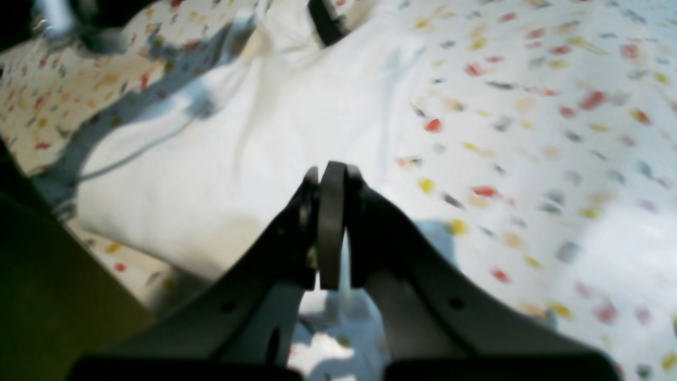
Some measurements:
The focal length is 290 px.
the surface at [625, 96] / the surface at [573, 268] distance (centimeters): 14.0
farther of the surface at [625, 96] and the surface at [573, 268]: surface at [625, 96]
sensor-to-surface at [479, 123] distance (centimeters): 22.8
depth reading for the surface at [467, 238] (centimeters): 20.3
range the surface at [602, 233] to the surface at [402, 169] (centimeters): 13.7
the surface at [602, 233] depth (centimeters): 18.9
